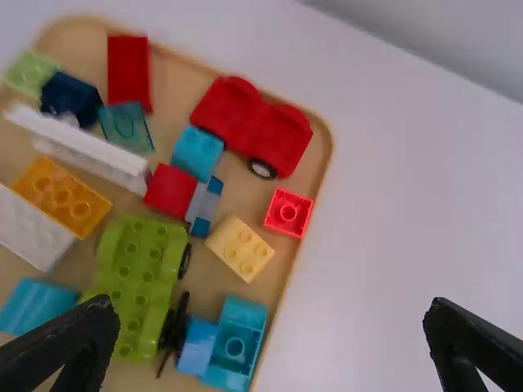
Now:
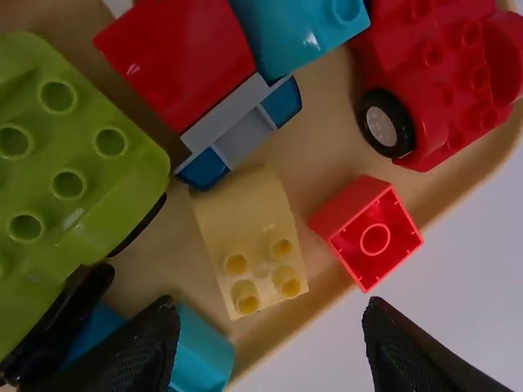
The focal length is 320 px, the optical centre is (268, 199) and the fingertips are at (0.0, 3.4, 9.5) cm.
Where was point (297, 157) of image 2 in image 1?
[237, 203]
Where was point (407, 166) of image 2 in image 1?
[281, 178]
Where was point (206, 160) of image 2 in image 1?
[198, 223]
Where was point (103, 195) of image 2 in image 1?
[167, 249]
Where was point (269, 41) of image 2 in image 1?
[195, 169]
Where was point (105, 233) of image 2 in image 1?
[173, 264]
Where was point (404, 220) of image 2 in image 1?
[294, 197]
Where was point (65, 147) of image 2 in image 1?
[148, 241]
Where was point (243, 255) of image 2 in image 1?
[234, 249]
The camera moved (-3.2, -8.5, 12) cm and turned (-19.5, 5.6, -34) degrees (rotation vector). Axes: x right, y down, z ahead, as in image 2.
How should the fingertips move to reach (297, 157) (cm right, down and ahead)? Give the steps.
In image 1: (237, 203)
Lens distortion: small
Without the rotation = (237, 203) rotated by (19.5, -5.6, 34) degrees = (240, 66)
Parallax in y = 66 - 157 = -91 px
Pixels from centre = 66 - 199 = -133 px
Depth = (focal length * move down - pixels from centre * move ahead) / parallax = (320 * (-8.5) - (-133) * 12) / (-91) = (-2720 - (-1596)) / (-91) = -1124 / (-91) = 12.4 cm
Right of the camera = (x - centre x) * depth / focal length = (297 - 268) * 12.4 / 320 = 1.1 cm
Down from the camera = (y - centre y) * depth / focal length = (157 - 199) * 12.4 / 320 = -1.6 cm
From the fingertips = (right, down, depth) - fingertips = (1.1, -1.6, 12.4) - (0.0, 3.4, 9.5) = (1.1, -5.0, 2.9) cm
Between the fingers? no
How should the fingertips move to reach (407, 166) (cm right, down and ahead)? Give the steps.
In image 1: (281, 178)
Lens distortion: small
Without the rotation = (281, 178) rotated by (19.5, -5.6, 34) degrees = (295, 71)
Parallax in x = 295 - 407 = -112 px
Pixels from centre = 295 - 268 = 27 px
Depth = (focal length * move right - pixels from centre * move ahead) / parallax = (320 * (-3.2) - 27 * 12) / (-112) = (-1024 - 324) / (-112) = -1348 / (-112) = 12.0 cm
Right of the camera = (x - centre x) * depth / focal length = (407 - 268) * 12.0 / 320 = 5.2 cm
Down from the camera = (y - centre y) * depth / focal length = (166 - 199) * 12.0 / 320 = -1.2 cm
From the fingertips = (right, down, depth) - fingertips = (5.2, -1.2, 12.0) - (0.0, 3.4, 9.5) = (5.2, -4.6, 2.5) cm
Between the fingers? no
